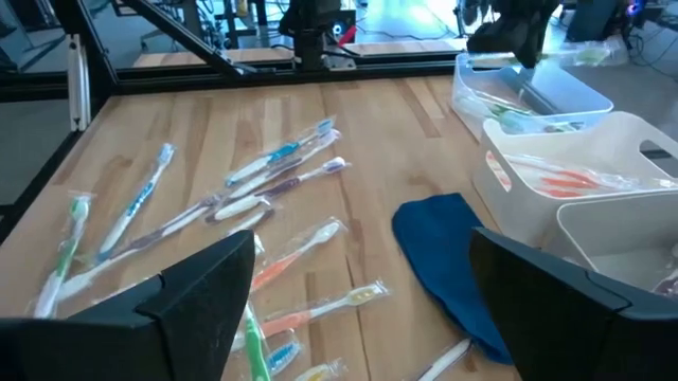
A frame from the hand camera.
If I'm looking through this camera, how far away is the spot at 82,59? Round it.
Answer:
54 centimetres
What depth would a depth sensor at the camera report for the spot at 423,143? Round it.
Answer:
50 centimetres
In this image, which is closer: the spot at 630,24 or the spot at 51,224?
Answer:
The spot at 51,224
How far off is the spot at 51,224 from the spot at 434,188? Round it.
Answer:
45 centimetres
From the camera, how far is the spot at 434,188? Round it.
Answer:
43 centimetres
What distance separates the spot at 423,143 from the spot at 82,59? Round it.
Answer:
55 centimetres
Which is closer to where the photo was taken from, the spot at 630,115 or the spot at 37,33?
Answer:
The spot at 630,115
Give the 3D distance separating the spot at 630,115 and the spot at 630,24. Round it.
Answer:
330 centimetres
